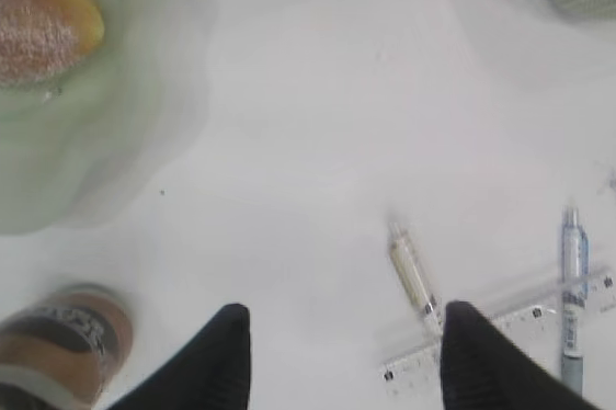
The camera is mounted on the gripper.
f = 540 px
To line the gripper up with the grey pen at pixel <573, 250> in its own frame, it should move 14.3 centimeters right and 7.8 centimeters down.
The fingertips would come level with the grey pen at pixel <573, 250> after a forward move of 20.2 centimeters.
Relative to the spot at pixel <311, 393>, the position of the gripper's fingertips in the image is higher.
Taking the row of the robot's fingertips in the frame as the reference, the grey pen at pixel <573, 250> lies above it.
